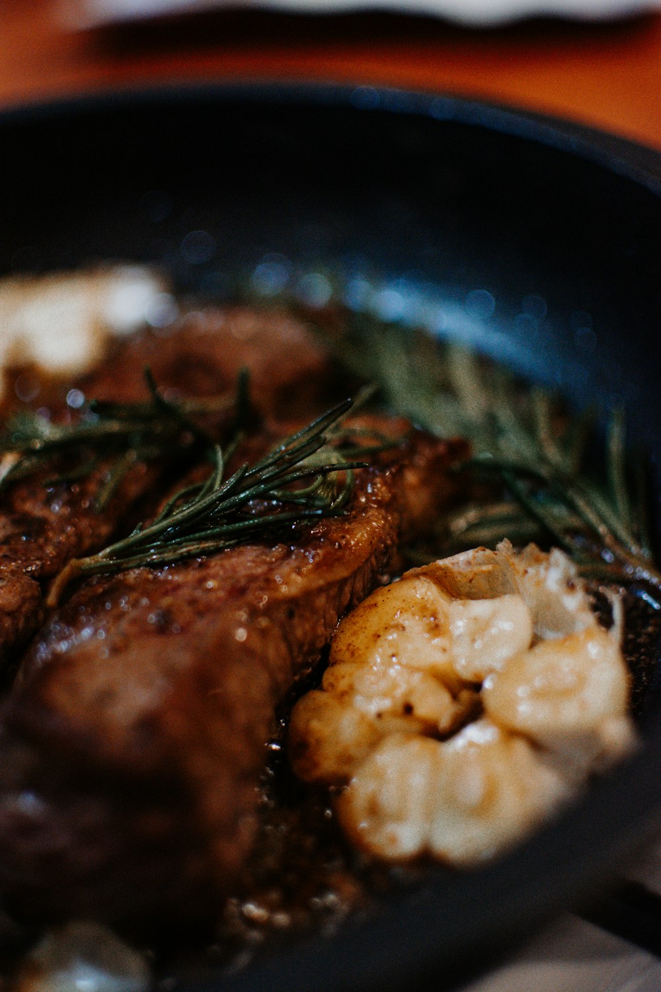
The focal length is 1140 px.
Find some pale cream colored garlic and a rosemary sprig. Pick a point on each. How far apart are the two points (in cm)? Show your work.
Pale cream colored garlic: pixel (445, 694), depth ≈ 18.2 cm
Rosemary sprig: pixel (237, 504), depth ≈ 19.3 cm
Gap across the image ≈ 4.6 cm
Depth gap = 19.3 − 18.2 = 1.1 cm
Straight-line distance = √(gap across the image² + depth gap²) = √(4.6² + 1.1²) = 4.7 cm
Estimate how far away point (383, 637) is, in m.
0.19
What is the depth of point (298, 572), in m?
0.19
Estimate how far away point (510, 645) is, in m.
0.18
